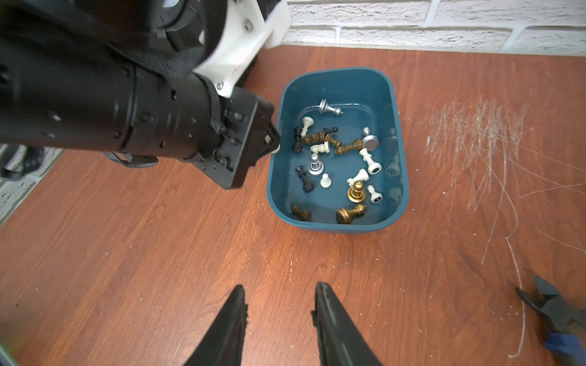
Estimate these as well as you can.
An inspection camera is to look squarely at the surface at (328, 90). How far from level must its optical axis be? 7°
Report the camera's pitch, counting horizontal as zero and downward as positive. 61°
